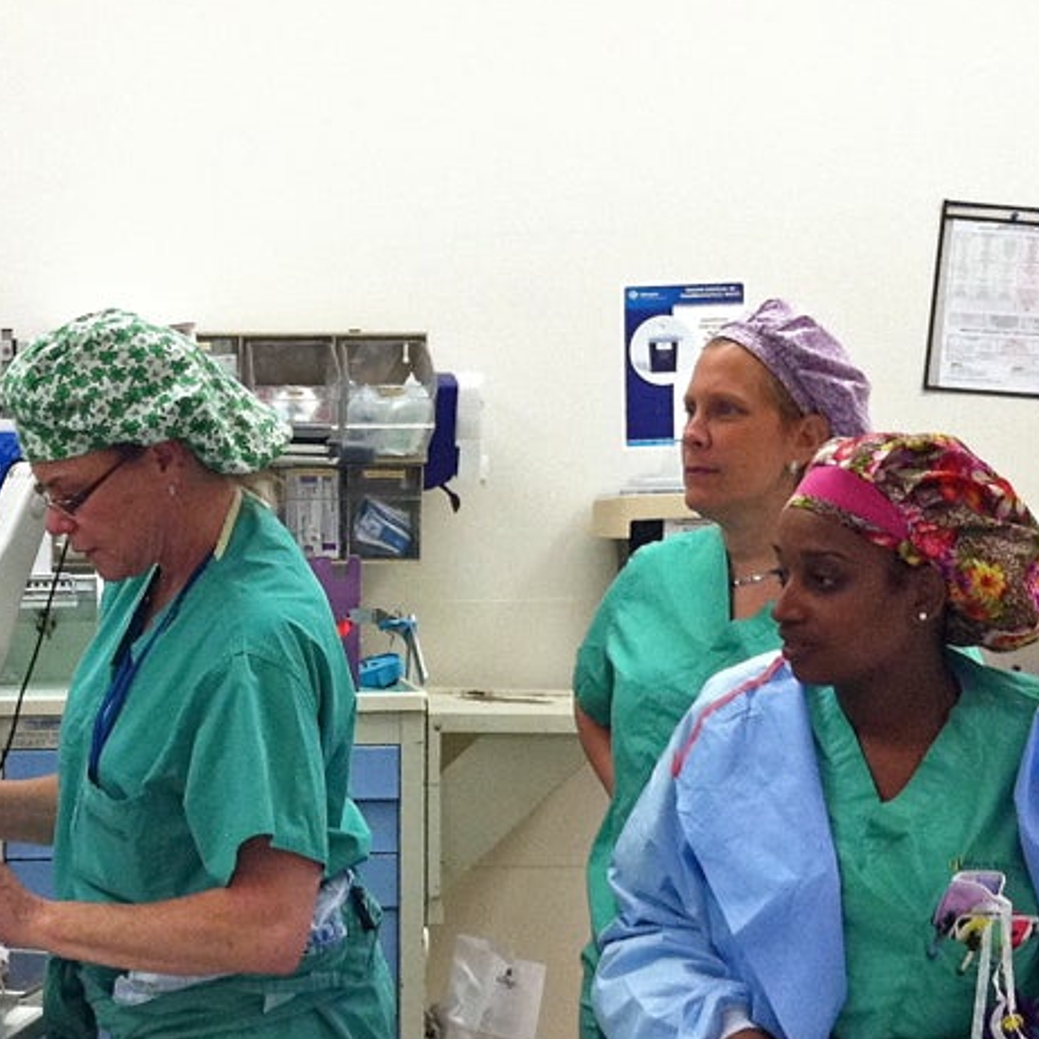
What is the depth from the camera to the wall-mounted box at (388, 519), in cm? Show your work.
Opposite edges: (383, 467), (383, 560)
Actual size parallel to the image plane: about 16.2 cm
Apparent size = 560 - 467 = 93 px
Focal length: about 2090 px
Depth = focal length * actual size / apparent size = 2090 * 16.2 / 93 = 364.1 cm
